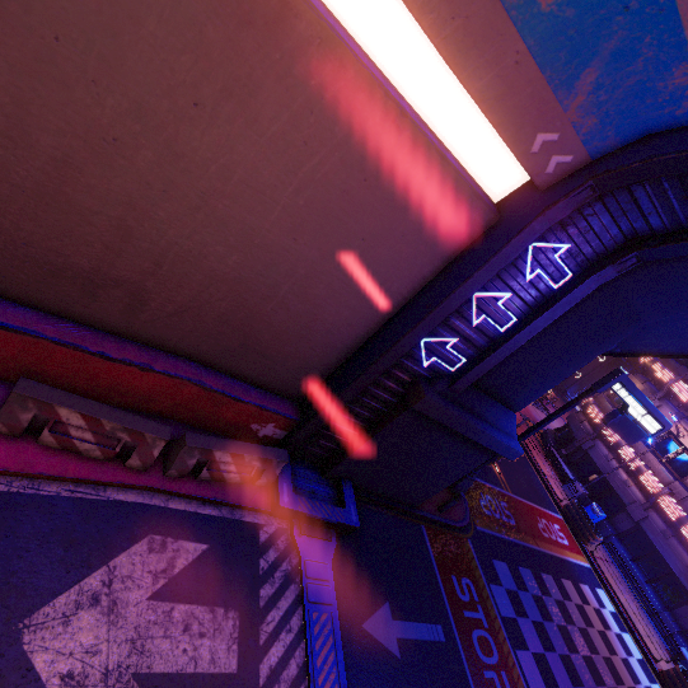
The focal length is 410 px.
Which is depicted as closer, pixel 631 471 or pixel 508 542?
pixel 508 542

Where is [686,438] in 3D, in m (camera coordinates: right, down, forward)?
(20.15, 5.51, 23.54)

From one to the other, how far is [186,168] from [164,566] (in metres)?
6.55

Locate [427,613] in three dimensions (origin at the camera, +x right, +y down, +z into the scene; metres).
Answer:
(2.20, 7.02, 10.65)

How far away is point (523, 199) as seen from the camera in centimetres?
753

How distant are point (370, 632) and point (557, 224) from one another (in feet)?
30.9

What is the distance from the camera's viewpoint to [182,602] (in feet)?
22.8

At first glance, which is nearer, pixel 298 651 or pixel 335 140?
pixel 335 140

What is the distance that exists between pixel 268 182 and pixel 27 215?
137 inches

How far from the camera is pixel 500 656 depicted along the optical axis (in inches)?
452

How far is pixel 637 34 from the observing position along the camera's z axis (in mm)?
4902

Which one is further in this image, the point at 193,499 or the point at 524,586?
the point at 524,586

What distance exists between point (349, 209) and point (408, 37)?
2591mm

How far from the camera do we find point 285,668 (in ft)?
24.1

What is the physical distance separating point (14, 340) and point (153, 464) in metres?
3.20

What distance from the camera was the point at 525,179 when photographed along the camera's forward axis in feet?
25.1

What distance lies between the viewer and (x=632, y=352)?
46.8ft

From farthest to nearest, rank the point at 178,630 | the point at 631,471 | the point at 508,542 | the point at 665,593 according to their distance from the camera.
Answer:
the point at 631,471, the point at 665,593, the point at 508,542, the point at 178,630

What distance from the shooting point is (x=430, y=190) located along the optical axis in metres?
7.17

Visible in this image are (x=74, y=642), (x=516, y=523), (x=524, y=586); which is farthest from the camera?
(x=516, y=523)

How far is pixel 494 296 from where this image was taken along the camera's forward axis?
8.39 meters

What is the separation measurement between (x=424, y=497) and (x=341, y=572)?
13.3 feet

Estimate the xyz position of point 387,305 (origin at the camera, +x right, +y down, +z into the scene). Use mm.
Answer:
(945, -838, 8790)
